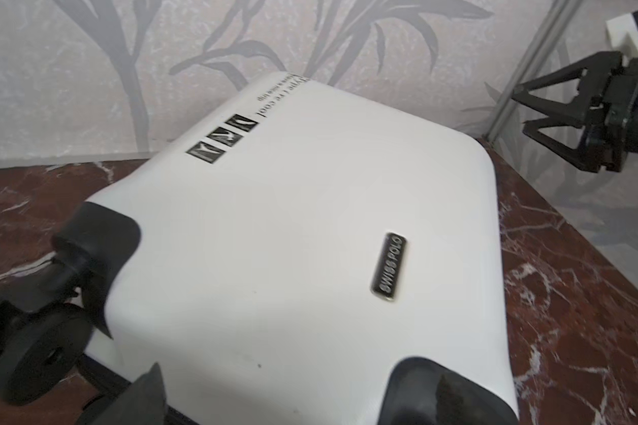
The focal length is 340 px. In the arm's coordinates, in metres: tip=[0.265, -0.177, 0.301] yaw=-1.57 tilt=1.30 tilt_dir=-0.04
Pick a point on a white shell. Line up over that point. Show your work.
White shell: at (288, 237)
Going straight down, the gripper lands: below the image
Gap right in the image ≈ 0.008 m
Gap up in the image ≈ 0.123 m
Image right, in the arm's axes = (cos(yaw), sin(yaw)) = (cos(-1.57), sin(-1.57)) = (0.001, -1.000)
Image up, in the arm's axes = (-sin(yaw), cos(yaw)) = (1.000, 0.001)
Move = gap right · image right + gap up · image up = 0.008 · (0.001, -1.000) + 0.123 · (1.000, 0.001) = (0.123, -0.008) m
New position = tip + move = (0.265, -0.177) + (0.123, -0.008) = (0.388, -0.185) m
Distance to move = √(0.123² + (-0.008)²) = 0.123 m
Lined up already (within 0.02 m)? 0.123 ≥ 0.02, so no
